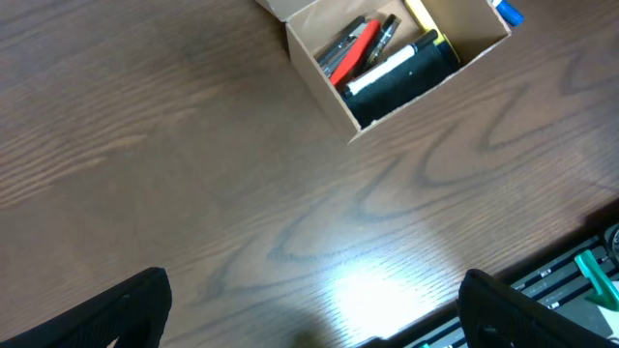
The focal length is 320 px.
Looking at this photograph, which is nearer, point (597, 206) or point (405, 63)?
point (405, 63)

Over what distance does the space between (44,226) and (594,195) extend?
0.72m

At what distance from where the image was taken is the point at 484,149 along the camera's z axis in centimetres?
41.5

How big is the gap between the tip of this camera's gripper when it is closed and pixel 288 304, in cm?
33.5

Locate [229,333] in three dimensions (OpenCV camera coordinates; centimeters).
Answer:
(-10.5, 20.3, 39.8)

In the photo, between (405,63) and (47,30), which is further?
(47,30)

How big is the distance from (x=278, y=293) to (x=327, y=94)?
0.832 ft

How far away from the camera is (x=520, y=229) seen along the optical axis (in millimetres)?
410

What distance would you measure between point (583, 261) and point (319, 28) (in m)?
0.43

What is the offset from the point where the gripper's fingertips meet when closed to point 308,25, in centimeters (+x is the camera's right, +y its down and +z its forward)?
(-0.4, -19.9, 25.3)

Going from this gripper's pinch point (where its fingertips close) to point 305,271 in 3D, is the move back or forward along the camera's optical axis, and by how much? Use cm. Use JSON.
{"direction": "forward", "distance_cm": 30.8}

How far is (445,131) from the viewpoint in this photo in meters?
0.41

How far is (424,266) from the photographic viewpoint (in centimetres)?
40.6

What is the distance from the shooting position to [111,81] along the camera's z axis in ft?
1.35

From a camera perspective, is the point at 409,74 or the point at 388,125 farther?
the point at 388,125

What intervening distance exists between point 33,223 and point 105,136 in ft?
0.47

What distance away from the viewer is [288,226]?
1.331 ft

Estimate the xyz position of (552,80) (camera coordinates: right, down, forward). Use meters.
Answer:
(0.326, -0.127, 0.421)

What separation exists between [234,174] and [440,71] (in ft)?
0.96

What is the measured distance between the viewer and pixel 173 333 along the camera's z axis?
0.40 m

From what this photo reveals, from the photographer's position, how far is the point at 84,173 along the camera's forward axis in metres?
0.41

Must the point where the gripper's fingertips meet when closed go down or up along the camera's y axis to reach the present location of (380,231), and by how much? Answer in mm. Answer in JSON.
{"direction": "down", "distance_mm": 40}

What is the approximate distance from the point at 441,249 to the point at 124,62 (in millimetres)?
485

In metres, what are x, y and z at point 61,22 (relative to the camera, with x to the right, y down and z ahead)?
(-0.334, -0.202, 0.415)

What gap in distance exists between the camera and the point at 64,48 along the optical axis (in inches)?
16.26
